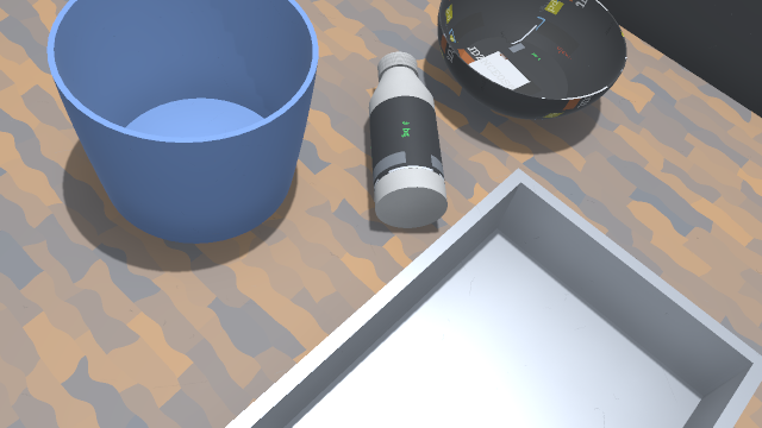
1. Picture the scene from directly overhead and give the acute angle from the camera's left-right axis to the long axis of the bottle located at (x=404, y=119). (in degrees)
87
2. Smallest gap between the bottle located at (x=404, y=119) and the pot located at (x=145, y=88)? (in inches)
1.9
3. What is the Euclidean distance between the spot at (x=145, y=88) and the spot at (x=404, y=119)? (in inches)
7.0
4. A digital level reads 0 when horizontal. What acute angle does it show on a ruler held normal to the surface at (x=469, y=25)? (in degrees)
42
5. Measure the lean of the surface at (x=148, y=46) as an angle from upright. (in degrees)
5
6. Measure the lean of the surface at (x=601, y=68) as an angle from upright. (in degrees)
29
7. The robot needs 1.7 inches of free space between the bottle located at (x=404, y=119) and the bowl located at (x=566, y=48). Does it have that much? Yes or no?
No
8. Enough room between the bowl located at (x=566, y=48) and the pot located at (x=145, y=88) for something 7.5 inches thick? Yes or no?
No
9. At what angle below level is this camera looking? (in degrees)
55
